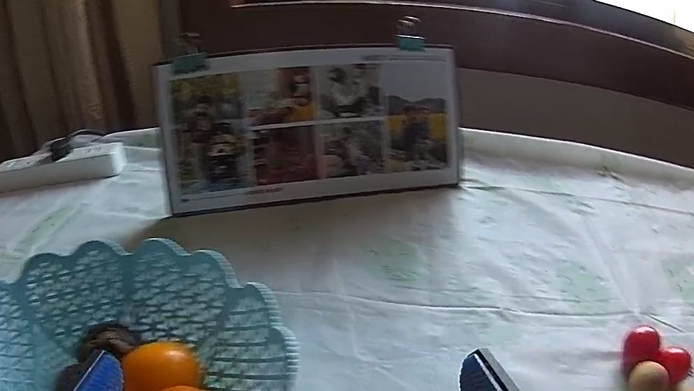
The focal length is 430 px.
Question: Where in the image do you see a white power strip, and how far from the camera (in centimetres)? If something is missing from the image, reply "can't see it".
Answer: (x=60, y=165), 48.0 centimeters

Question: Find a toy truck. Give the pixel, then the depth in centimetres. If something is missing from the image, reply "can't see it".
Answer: can't see it

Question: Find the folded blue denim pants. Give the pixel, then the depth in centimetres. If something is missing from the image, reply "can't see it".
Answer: can't see it

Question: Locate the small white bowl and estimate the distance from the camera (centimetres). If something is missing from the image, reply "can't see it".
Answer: can't see it

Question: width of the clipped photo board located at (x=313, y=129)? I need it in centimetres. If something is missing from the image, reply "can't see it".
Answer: Roughly 14.1 centimeters.

